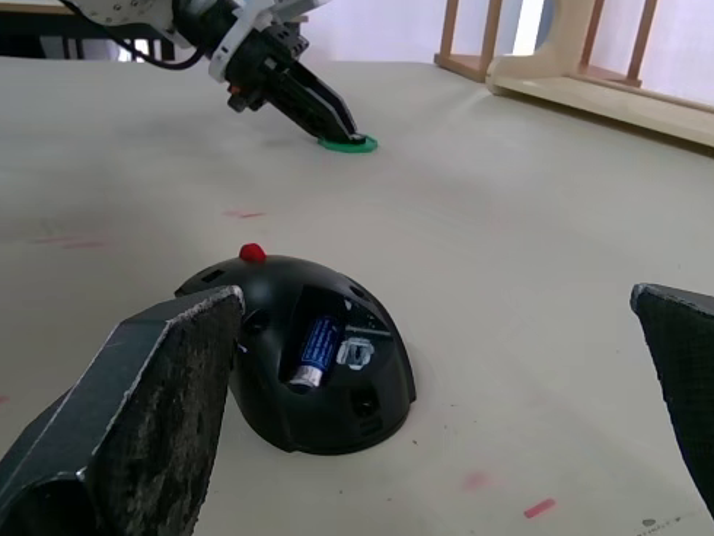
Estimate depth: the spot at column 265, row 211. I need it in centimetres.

Its depth is about 33.6 centimetres.

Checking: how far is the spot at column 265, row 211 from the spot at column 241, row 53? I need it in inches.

Just about 5.8 inches.

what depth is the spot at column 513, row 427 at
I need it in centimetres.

19.4 centimetres or so.

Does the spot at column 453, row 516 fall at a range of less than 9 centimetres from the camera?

no

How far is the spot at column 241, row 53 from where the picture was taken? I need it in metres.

It's roughly 0.411 metres from the lens.

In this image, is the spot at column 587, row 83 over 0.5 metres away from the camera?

yes

